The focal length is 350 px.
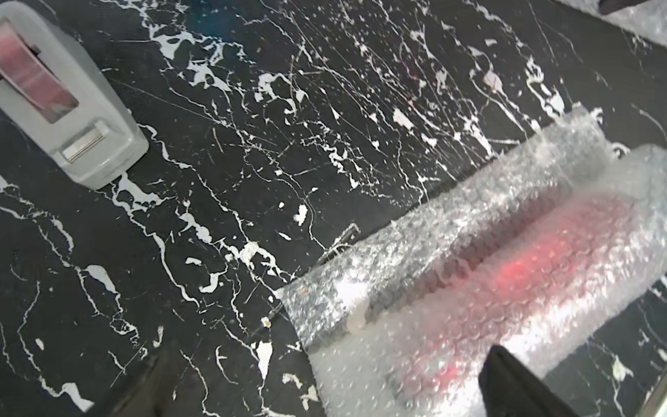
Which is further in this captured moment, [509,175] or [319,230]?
[509,175]

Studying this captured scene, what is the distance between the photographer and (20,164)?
0.250 m

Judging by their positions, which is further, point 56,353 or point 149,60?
point 149,60

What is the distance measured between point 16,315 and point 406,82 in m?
0.332

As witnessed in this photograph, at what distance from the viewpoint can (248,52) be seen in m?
0.276

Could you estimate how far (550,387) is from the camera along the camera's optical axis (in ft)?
0.940

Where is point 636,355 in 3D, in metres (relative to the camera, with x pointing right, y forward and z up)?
(0.247, 0.297, -0.110)

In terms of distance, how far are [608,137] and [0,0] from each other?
0.523 metres

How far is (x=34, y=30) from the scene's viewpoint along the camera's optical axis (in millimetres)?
211

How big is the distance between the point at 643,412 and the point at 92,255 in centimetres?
43.8

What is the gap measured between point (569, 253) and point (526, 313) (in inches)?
2.03

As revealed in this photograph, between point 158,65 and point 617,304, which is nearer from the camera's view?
point 617,304

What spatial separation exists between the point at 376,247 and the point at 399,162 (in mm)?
68

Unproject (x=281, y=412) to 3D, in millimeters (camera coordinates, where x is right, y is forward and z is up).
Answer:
(-37, 261, -134)

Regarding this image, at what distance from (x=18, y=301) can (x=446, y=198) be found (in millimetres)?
320

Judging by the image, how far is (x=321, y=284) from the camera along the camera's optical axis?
268 millimetres

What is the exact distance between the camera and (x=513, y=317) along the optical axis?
230 millimetres

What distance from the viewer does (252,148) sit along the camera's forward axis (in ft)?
0.889

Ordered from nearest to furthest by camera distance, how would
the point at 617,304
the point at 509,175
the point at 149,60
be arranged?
the point at 617,304, the point at 149,60, the point at 509,175

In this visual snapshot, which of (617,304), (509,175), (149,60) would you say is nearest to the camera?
(617,304)

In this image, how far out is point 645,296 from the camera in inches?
11.93

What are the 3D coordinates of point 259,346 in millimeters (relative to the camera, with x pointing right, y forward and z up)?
(-54, 262, -92)

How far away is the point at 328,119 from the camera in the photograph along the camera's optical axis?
0.280 metres
